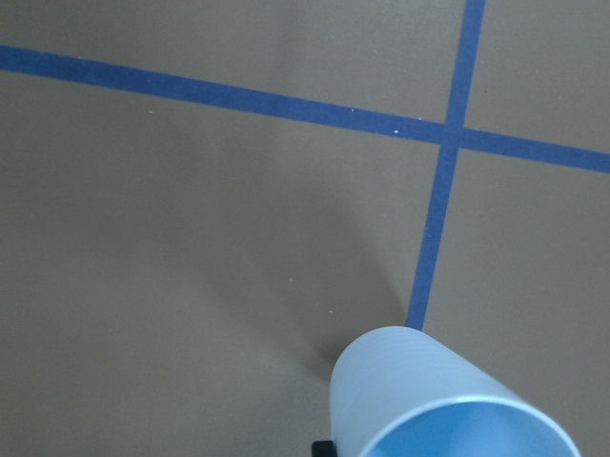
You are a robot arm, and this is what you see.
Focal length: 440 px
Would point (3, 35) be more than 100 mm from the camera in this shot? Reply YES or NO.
YES
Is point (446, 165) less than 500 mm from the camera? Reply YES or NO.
YES
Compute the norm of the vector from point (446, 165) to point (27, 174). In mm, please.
193 mm
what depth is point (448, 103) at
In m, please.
0.214 m
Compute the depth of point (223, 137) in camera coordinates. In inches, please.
7.9 in
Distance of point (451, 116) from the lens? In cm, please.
21.6 cm
